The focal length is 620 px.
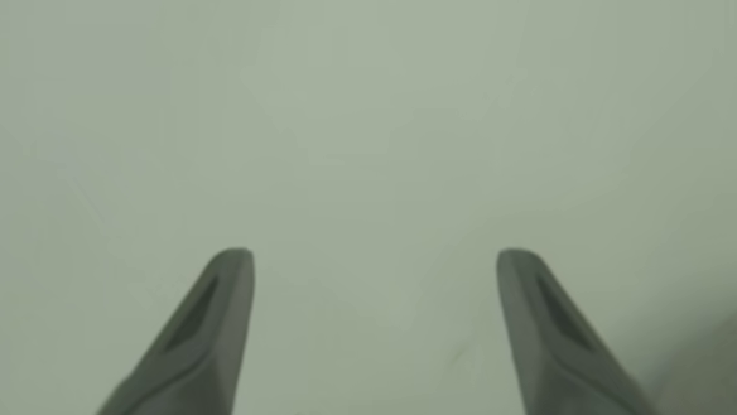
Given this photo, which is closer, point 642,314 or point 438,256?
point 438,256

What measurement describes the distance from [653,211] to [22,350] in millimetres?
610

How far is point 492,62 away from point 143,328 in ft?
1.26

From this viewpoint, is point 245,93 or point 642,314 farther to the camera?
point 642,314

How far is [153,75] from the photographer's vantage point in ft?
1.52

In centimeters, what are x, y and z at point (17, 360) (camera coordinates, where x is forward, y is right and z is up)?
(55.4, -30.6, -13.3)

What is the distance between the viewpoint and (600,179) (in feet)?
1.96

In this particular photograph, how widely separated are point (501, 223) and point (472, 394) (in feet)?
0.73

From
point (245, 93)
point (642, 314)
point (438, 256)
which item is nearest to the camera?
point (245, 93)

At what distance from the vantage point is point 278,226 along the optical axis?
54.6 centimetres

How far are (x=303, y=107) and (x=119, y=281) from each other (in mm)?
218

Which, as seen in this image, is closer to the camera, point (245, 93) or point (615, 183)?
point (245, 93)

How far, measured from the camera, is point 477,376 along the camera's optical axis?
2.284 feet

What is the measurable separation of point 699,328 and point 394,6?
1.809 ft

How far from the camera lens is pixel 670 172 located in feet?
2.00

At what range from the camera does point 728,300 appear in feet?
2.38

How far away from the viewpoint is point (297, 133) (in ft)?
1.67

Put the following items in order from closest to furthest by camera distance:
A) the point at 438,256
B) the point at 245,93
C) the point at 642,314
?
the point at 245,93 < the point at 438,256 < the point at 642,314

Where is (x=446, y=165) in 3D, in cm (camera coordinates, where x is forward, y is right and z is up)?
(55.3, 7.0, 3.8)

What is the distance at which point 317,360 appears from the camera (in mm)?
630

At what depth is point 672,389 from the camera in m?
0.65

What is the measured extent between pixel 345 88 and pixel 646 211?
346 mm

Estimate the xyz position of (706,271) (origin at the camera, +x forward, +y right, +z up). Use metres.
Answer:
(0.694, 0.383, -0.073)
